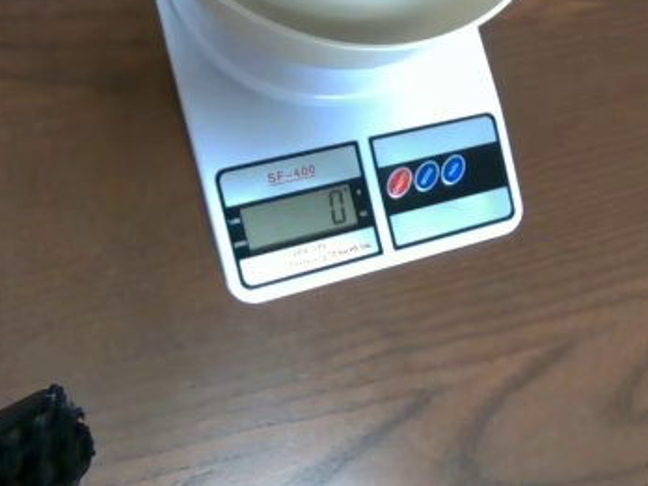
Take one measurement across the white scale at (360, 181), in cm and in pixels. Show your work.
True size ~ 15.1 cm
Edge pixels: (189, 131), (485, 55)
Size in pixels = sqrt((485 - 189)**2 + (131 - 55)**2) = 306 px
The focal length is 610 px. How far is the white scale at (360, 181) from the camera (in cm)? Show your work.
Depth = focal length * true size / size in pixels = 610 * 15.1 / 306 = 30.1 cm
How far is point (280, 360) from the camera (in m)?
0.28
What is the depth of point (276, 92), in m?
0.28
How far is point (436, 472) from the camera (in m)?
0.30
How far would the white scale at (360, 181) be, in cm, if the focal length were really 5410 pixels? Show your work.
Depth = focal length * true size / size in pixels = 5410 * 15.1 / 306 = 267.0 cm
